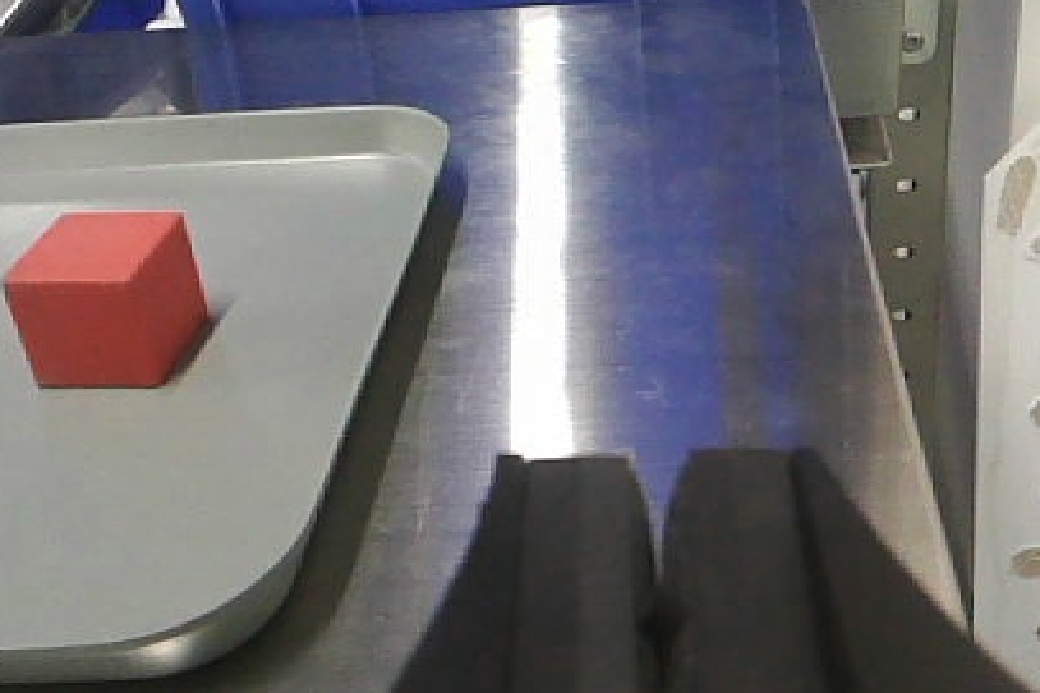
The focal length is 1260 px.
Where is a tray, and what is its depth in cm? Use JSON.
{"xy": [34, 533], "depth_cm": 31.4}
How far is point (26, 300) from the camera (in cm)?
33.6
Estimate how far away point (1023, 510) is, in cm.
99.4
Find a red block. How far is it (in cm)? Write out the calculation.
Location: (108, 303)
Edges: (8, 299), (203, 299)
Span in the image = 203 - 8 = 195 px
Physical span: about 5.2 cm
Distance from the camera = focal length * physical span / span in the image = 1260 * 5.2 / 195 = 33.6 cm
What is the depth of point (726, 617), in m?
0.088
